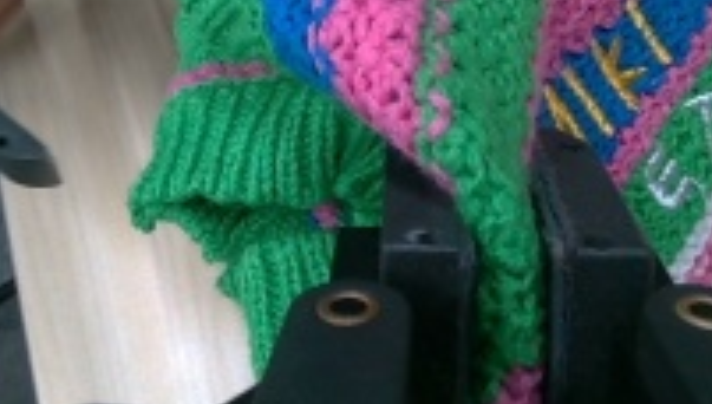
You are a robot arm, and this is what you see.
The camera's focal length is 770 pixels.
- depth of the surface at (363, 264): 3.4 inches.
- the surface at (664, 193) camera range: 4.7 inches.
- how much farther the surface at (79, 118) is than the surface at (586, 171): 8.6 inches.
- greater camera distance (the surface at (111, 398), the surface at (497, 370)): The surface at (111, 398).
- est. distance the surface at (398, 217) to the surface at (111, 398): 7.8 inches.
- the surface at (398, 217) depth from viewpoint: 3.2 inches.
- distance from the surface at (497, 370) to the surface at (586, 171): 1.0 inches.
